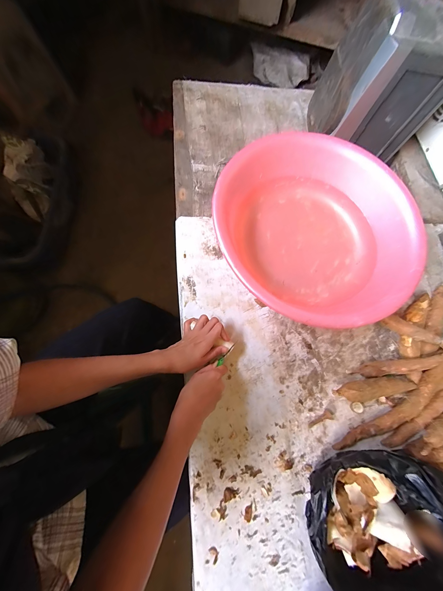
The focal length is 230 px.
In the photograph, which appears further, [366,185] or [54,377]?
[366,185]

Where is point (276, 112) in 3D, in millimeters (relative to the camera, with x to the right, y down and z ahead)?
(159, -528, 664)

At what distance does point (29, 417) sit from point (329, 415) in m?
0.515

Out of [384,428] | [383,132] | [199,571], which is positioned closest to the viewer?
[199,571]

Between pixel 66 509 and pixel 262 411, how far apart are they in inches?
13.17

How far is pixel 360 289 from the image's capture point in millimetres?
489

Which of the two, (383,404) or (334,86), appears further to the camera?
(334,86)

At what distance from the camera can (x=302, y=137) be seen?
50.0 centimetres

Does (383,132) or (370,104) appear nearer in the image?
(370,104)

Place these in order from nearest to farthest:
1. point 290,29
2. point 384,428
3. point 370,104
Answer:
point 384,428, point 370,104, point 290,29

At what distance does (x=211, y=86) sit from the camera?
2.204ft

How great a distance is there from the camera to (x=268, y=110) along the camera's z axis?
0.663 m

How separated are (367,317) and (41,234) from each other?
119.2 centimetres

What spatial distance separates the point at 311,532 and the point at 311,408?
7.00 inches

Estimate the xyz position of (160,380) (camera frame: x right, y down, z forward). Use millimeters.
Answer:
(-239, 335, 902)

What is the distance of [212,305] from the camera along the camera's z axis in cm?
49.0

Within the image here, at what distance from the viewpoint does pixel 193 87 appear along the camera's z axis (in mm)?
660

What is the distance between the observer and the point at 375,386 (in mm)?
441

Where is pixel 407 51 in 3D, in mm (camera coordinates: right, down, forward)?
(332, -434, 408)

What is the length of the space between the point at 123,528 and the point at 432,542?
0.516m

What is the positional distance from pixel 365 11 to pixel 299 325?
637 millimetres

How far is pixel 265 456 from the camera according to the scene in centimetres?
41.8

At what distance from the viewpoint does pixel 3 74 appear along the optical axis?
0.993 metres
